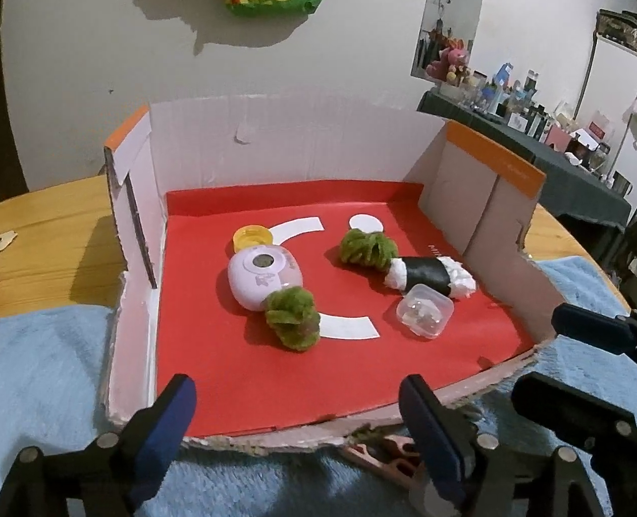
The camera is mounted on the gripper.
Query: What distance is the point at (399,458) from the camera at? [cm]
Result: About 12.6 cm.
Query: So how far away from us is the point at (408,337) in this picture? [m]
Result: About 0.192 m.
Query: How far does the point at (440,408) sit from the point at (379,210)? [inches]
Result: About 9.9 in.
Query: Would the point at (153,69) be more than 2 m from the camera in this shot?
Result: No.
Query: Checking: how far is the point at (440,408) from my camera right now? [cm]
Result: About 8.2 cm.
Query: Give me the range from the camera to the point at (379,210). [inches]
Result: About 12.3 in.
